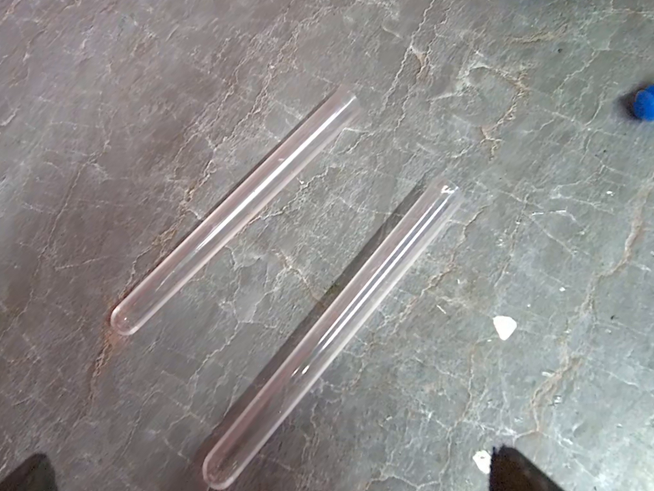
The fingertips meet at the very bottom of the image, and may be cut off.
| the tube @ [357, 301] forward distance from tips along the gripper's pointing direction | 0.093 m |
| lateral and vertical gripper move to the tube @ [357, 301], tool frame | right by 0.036 m, down by 0.026 m |
